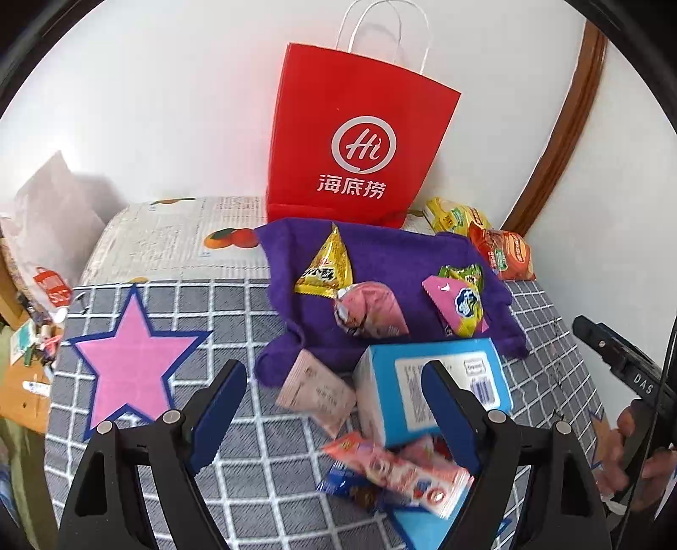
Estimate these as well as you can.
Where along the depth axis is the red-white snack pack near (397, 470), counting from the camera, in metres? Maybe 0.159 meters.
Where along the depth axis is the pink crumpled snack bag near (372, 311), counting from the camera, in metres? Maybe 0.263 meters.
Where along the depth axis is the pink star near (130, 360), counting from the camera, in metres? Maybe 0.203 meters.
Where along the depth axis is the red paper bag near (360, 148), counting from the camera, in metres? Maybe 0.289 meters.
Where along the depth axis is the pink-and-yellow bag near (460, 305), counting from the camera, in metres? Maybe 0.279 meters.
